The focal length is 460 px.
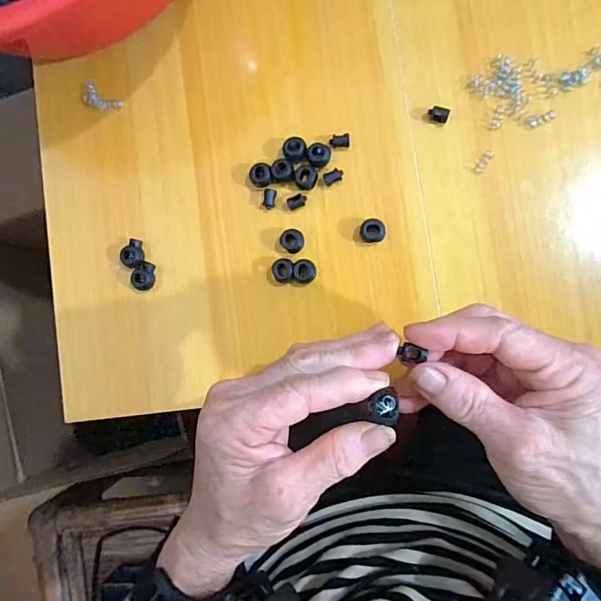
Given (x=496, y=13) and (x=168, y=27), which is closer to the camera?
(x=496, y=13)

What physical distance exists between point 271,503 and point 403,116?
0.904 ft

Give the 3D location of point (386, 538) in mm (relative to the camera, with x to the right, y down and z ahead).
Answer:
(63, 174, 337)

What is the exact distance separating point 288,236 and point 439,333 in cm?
14.8

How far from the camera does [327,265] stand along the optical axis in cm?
34.0

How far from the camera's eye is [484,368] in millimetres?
250

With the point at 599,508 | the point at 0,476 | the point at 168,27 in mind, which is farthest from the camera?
the point at 0,476

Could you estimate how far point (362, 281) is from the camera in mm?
336

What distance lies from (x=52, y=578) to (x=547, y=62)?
819 millimetres

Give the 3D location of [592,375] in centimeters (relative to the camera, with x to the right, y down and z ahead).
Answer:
(13.1, 3.4, 20.7)

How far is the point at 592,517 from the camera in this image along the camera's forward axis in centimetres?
21.1

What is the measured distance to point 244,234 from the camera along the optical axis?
352 millimetres

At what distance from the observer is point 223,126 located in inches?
14.18

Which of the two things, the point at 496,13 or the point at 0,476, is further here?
the point at 0,476

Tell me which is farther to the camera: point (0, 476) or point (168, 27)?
point (0, 476)

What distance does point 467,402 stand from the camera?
0.220 m

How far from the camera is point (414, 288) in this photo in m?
0.330

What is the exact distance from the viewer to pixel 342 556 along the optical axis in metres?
0.328

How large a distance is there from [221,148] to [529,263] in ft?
0.791

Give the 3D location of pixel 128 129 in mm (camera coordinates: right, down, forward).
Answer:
(-139, -138, 374)

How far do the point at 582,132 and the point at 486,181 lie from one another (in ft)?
0.231

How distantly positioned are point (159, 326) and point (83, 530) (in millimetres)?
458

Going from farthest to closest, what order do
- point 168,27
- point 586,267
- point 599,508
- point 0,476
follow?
1. point 0,476
2. point 168,27
3. point 586,267
4. point 599,508
